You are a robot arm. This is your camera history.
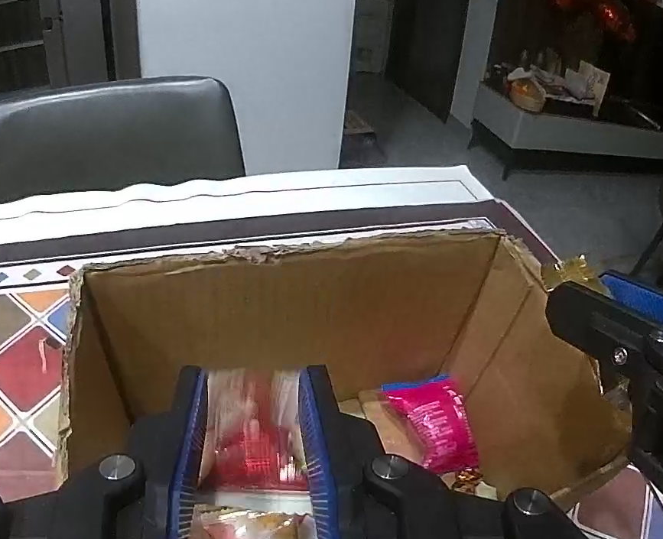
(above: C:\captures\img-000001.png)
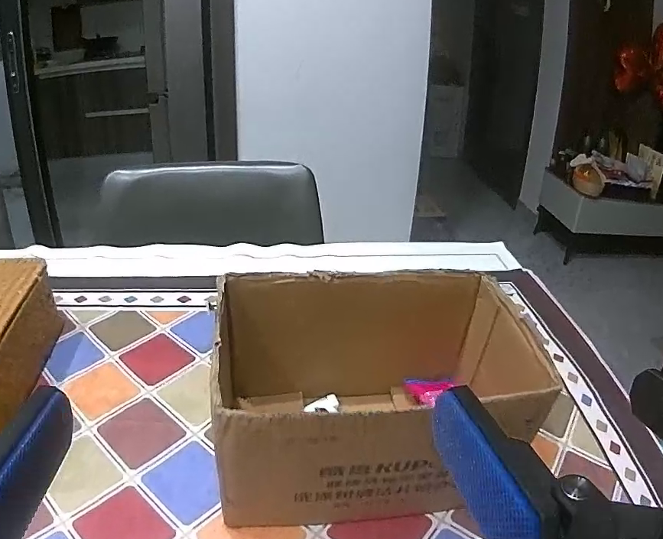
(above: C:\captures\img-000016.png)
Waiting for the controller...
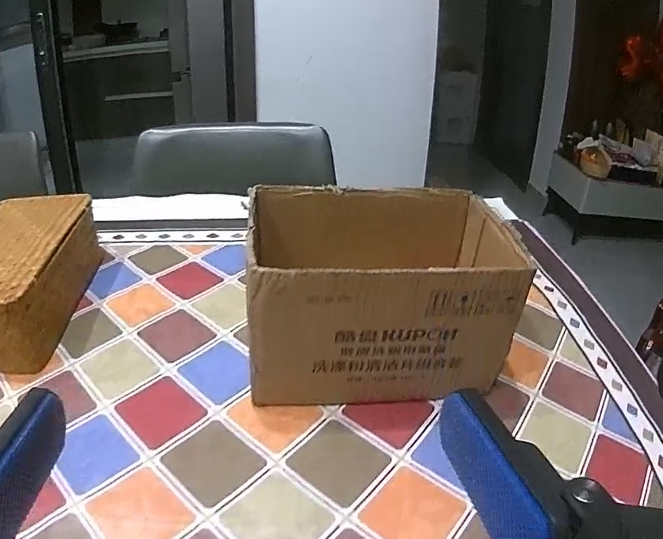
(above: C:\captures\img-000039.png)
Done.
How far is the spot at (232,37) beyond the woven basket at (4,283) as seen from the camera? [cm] Roughly 94.1 centimeters farther from the camera.
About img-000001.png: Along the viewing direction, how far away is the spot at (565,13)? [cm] The camera is 209.9 centimeters from the spot at (565,13).
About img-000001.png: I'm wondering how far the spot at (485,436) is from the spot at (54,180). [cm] Best guess: 54.8 centimeters.
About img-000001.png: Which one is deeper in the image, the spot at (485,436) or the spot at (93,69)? The spot at (93,69) is the farther one.
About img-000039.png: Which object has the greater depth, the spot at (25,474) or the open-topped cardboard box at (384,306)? My answer is the open-topped cardboard box at (384,306).
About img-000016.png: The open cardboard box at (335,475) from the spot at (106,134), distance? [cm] Approximately 342.8 centimeters.
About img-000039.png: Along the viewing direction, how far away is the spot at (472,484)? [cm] That's 10.0 centimeters.
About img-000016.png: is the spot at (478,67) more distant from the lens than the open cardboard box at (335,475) yes
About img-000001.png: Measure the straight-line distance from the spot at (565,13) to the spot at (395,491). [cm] It's about 281.3 centimeters.
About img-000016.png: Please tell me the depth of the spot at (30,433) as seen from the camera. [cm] Somewhere near 8.1 centimeters.
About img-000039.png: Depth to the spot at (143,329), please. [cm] 48.9 centimeters or so.
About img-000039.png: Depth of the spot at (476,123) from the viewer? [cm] Somewhere near 361.7 centimeters.
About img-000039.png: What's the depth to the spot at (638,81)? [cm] Roughly 219.1 centimeters from the viewpoint.
